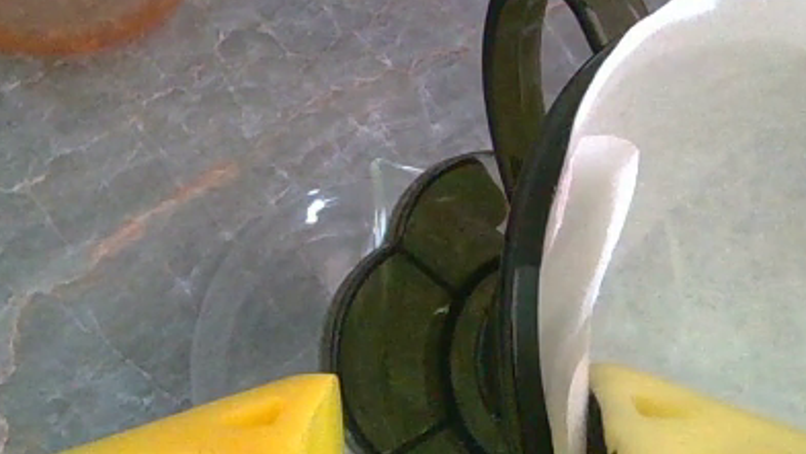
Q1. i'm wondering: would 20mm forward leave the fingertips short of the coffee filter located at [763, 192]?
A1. yes

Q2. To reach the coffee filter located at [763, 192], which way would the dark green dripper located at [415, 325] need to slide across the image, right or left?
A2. right

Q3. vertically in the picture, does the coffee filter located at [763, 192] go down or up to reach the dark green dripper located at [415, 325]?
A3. down

